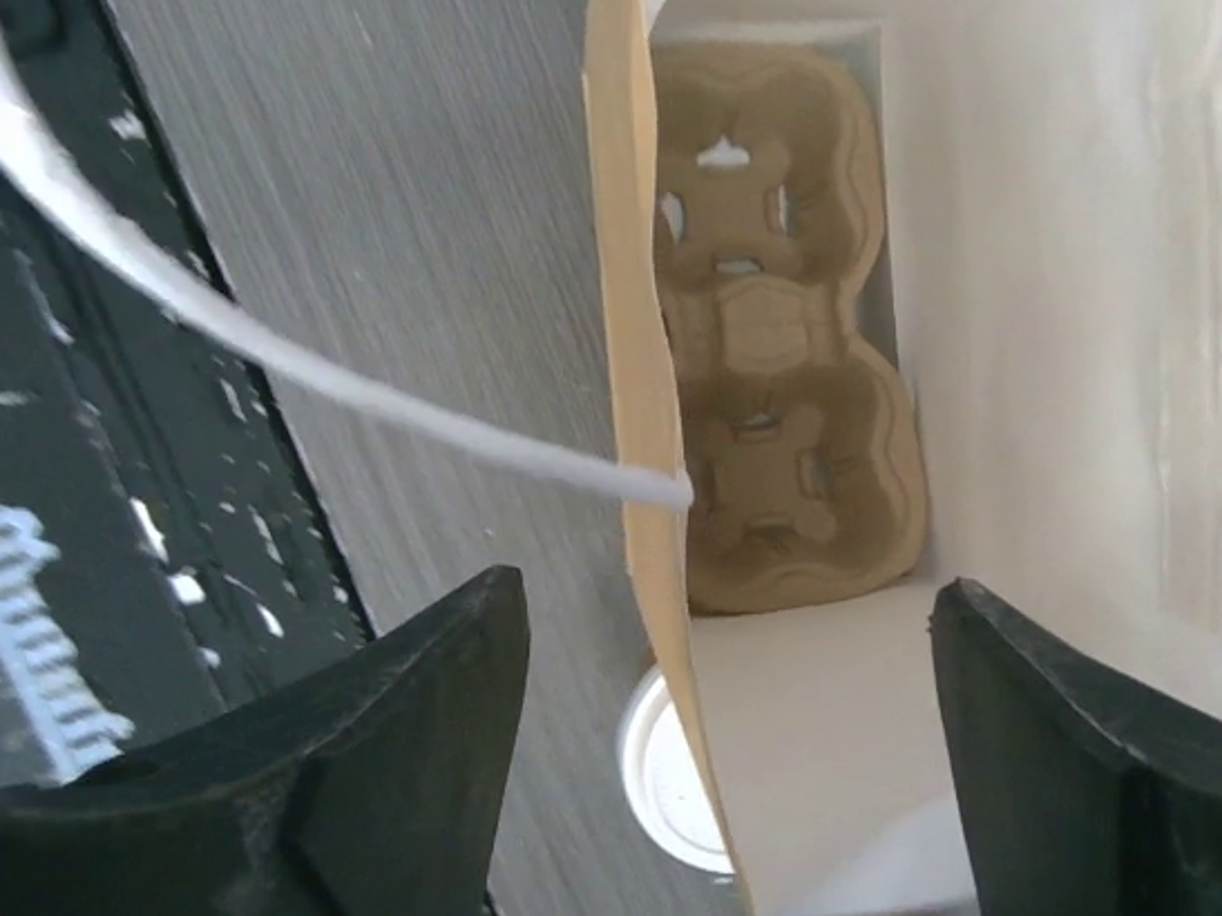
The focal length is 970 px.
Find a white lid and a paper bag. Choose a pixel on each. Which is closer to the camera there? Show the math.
White lid: at (671, 805), depth ≈ 33.1 cm
Paper bag: at (1118, 148), depth ≈ 22.8 cm
Comparison: 22.8 < 33.1
Closer to the camera: paper bag
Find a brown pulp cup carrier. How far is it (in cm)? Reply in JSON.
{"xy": [809, 517], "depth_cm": 39.5}
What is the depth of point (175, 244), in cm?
37.0
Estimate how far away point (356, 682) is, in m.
0.097
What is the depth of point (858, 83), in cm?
40.1
